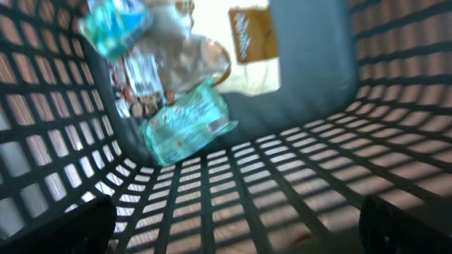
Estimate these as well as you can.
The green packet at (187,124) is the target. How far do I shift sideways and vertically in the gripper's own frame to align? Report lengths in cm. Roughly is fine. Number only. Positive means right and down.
-5, 6
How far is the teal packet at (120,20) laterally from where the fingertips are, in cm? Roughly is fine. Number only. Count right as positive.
-12
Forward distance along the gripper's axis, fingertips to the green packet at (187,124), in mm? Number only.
209
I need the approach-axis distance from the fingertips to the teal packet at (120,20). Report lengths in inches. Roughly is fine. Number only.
8
